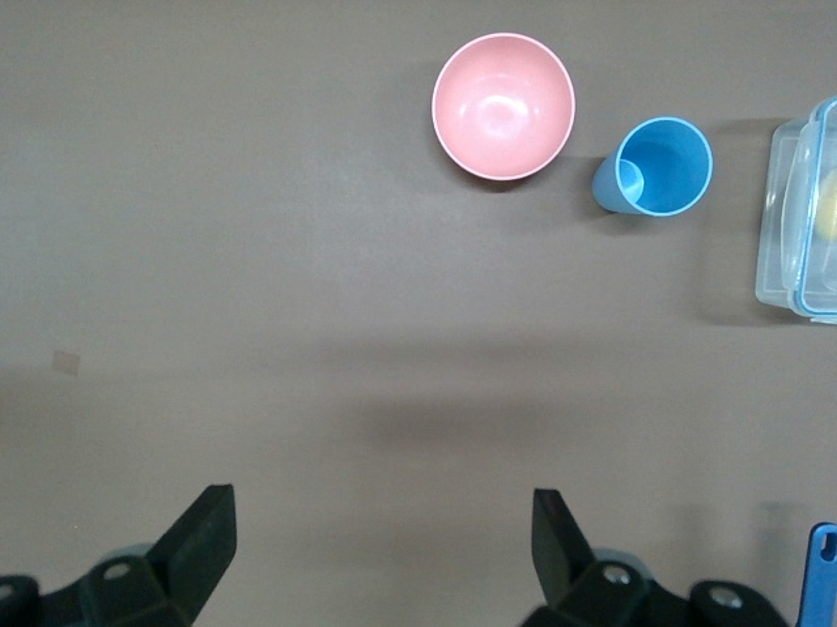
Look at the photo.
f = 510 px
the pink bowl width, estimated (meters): 0.132
